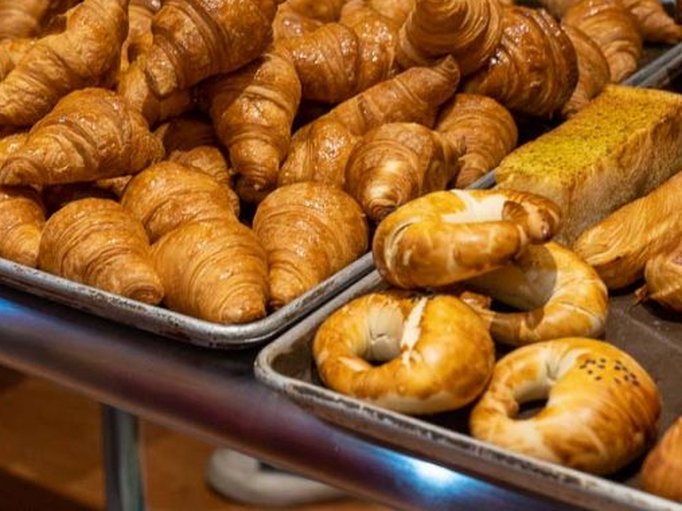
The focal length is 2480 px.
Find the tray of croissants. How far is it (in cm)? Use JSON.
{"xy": [190, 119], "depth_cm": 190.3}
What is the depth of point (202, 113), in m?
1.908
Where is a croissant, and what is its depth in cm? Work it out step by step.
Pixel: (84, 143)
Edge pixels: (0, 167), (147, 125)
Span in the image = √((147 − 0)² + (167 − 125)²) = 153 px
Physical span ≈ 10.9 cm
Depth = focal length × physical span ÷ span in the image = 2480 × 10.9 ÷ 153 = 176.7 cm
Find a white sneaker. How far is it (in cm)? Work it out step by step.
Pixel: (262, 482)
Edge pixels: (206, 468), (347, 496)
Span in the image = √((347 − 206)² + (496 − 468)²) = 144 px
Physical span ≈ 17.7 cm
Depth = focal length × physical span ÷ span in the image = 2480 × 17.7 ÷ 144 = 304.8 cm
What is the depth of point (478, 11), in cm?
187.4
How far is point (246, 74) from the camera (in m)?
1.852
